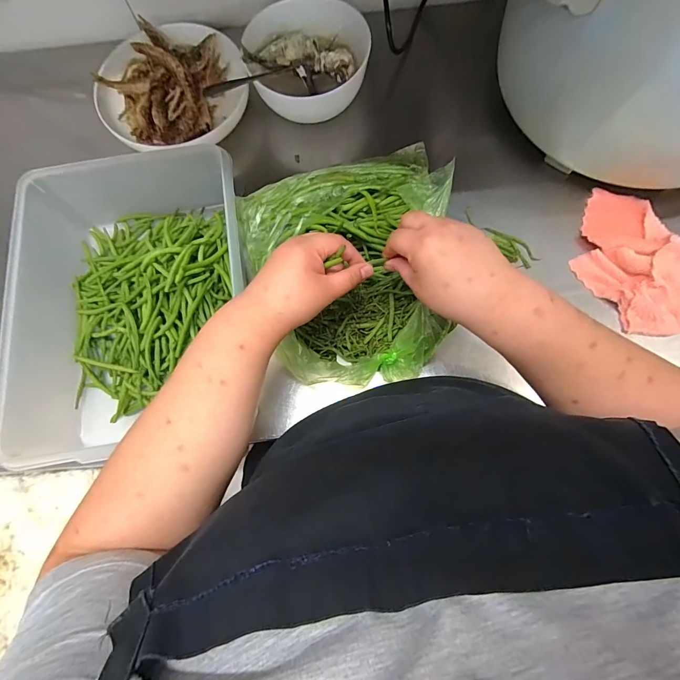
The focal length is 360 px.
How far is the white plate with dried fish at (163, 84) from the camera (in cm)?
54.4
